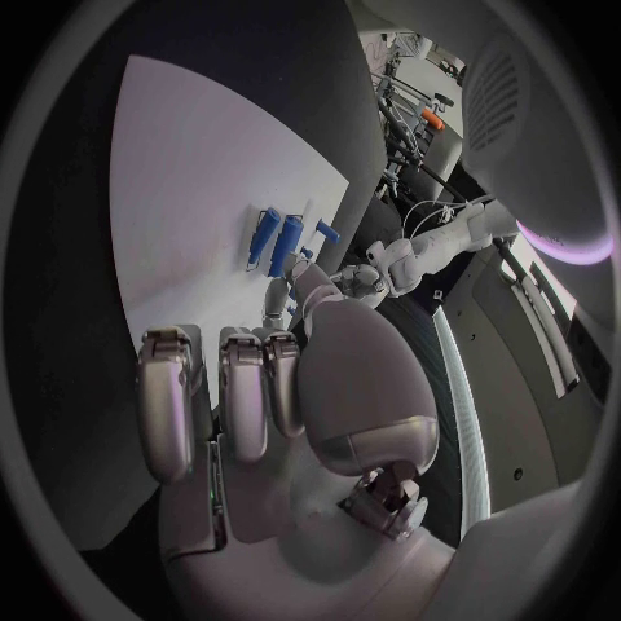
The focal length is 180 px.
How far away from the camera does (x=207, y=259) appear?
0.138m

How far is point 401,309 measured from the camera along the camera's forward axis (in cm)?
205.0

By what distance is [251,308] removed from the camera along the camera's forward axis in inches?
10.36

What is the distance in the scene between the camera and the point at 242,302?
229 millimetres

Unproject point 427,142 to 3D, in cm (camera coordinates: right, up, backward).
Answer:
(101.3, 112.0, -98.1)

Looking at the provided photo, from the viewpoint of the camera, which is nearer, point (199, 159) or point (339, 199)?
point (199, 159)

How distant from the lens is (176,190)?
0.271 feet

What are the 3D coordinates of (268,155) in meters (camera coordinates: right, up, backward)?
(-0.035, 0.114, -0.134)

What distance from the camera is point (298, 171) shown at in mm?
182

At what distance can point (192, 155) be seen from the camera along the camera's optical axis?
0.079m

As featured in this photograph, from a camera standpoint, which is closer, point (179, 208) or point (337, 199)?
point (179, 208)

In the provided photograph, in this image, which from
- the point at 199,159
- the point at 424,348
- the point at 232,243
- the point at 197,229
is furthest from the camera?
the point at 424,348

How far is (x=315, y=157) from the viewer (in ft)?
0.633

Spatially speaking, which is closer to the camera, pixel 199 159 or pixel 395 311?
pixel 199 159

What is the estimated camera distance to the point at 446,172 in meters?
0.988

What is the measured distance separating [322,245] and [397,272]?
0.208 meters

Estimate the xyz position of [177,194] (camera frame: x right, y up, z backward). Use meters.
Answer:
(-0.084, 0.060, -0.085)

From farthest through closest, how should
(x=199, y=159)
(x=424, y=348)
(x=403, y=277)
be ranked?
(x=424, y=348)
(x=403, y=277)
(x=199, y=159)

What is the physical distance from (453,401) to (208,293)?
232.4 centimetres

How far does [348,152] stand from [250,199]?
0.240 m

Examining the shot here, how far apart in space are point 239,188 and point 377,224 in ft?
4.269

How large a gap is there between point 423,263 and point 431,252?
0.035 meters

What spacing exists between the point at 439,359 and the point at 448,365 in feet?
0.559
